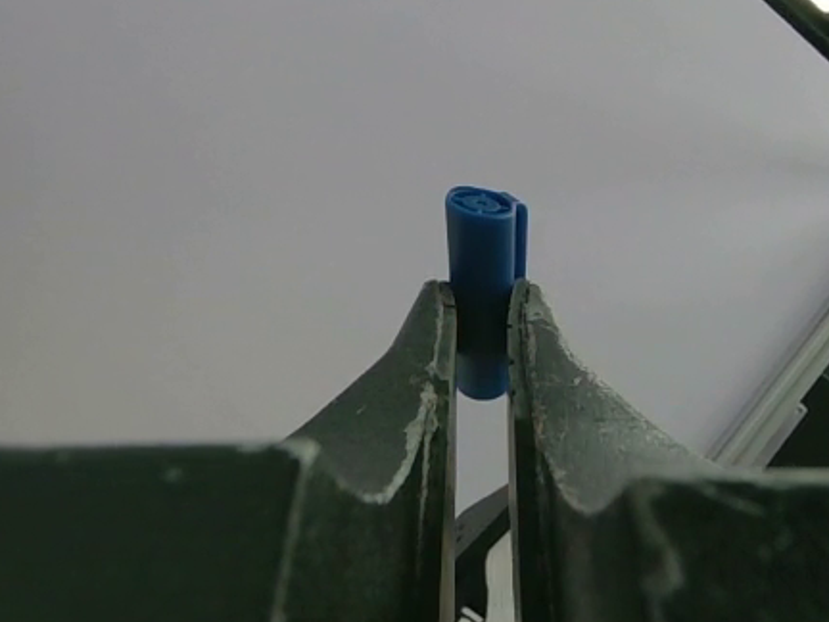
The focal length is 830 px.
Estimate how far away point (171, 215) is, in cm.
79.6
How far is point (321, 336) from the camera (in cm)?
82.9
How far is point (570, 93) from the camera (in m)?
0.849
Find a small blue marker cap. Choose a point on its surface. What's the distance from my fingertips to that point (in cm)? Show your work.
Where the fingertips would meet: pixel (483, 298), depth ≈ 14.9 cm
Small blue marker cap: pixel (484, 210), depth ≈ 14.0 cm
Ahead = object depth - fingertip depth = 14.0 - 14.9 = -0.9 cm
Right of the fingertips ≈ 0.0 cm
Down from the fingertips ≈ -1.6 cm
Total distance = √(ahead² + right² + down²) = √((-0.9)² + 0.0² + (-1.6)²) = 1.8 cm
